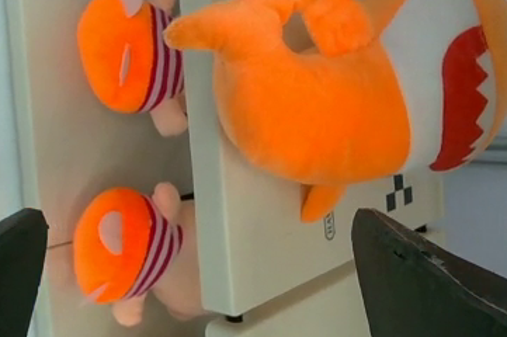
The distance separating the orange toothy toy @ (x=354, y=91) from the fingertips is 0.126 m.
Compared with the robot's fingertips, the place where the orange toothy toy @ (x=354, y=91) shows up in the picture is higher.
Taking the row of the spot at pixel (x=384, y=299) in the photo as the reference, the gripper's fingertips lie above it.
